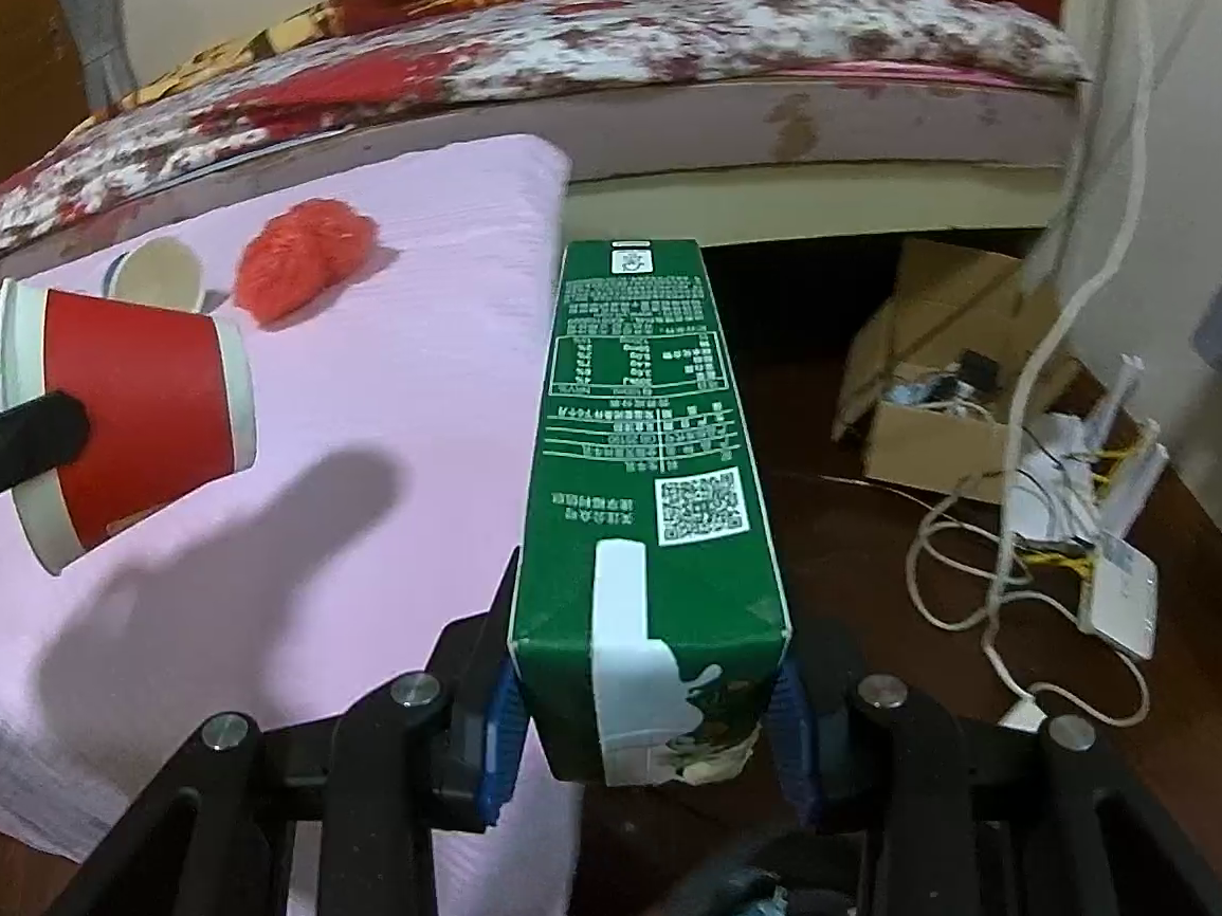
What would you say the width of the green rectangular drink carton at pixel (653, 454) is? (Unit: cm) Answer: 4 cm
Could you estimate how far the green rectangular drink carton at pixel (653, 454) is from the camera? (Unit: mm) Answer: The green rectangular drink carton at pixel (653, 454) sits about 109 mm away.
